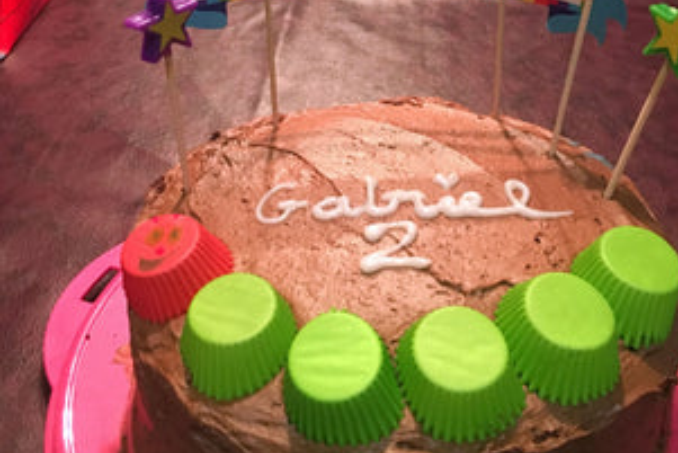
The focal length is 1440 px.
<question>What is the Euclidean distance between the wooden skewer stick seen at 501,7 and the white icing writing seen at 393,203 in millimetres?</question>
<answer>106</answer>
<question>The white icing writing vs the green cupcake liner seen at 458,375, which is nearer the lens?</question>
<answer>green cupcake liner</answer>
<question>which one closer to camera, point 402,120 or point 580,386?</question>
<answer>point 580,386</answer>
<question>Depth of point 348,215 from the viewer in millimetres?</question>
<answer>621</answer>
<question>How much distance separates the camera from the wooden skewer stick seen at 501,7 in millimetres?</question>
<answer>659</answer>
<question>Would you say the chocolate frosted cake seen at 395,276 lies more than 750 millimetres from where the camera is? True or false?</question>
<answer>False</answer>
